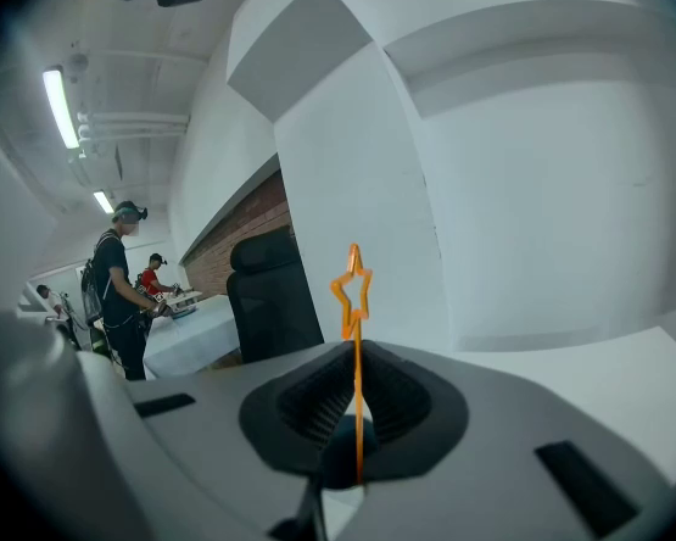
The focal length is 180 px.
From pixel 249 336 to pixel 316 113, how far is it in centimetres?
90.1

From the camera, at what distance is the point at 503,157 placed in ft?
0.945

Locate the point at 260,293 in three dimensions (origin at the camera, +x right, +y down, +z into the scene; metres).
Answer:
(-0.339, 0.101, 0.782)

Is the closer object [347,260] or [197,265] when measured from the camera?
[347,260]

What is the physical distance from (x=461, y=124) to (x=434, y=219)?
0.313 meters

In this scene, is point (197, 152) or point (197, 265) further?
point (197, 265)

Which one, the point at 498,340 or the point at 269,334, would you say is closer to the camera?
the point at 498,340

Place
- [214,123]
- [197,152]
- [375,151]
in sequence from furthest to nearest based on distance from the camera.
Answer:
[197,152] > [214,123] > [375,151]

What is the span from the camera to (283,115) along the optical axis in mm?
452

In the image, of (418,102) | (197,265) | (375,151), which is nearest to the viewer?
(375,151)

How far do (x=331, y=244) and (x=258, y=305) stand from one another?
1.665ft

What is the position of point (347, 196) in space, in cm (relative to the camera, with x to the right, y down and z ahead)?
(2.0, -16.8, 39.8)

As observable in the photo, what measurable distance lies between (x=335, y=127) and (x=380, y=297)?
1.375 feet

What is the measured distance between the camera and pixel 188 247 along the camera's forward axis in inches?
86.44

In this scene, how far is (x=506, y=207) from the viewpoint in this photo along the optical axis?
324 mm

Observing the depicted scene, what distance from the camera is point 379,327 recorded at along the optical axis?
1.463 feet

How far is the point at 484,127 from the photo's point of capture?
0.289 metres

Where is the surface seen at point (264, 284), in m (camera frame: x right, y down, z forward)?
(-0.313, 0.063, 0.772)

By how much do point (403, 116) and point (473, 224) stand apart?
0.316 metres

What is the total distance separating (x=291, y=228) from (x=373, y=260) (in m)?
0.460

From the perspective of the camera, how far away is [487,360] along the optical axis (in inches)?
10.73

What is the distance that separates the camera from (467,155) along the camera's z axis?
1.124 ft

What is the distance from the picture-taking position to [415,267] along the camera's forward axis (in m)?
0.344
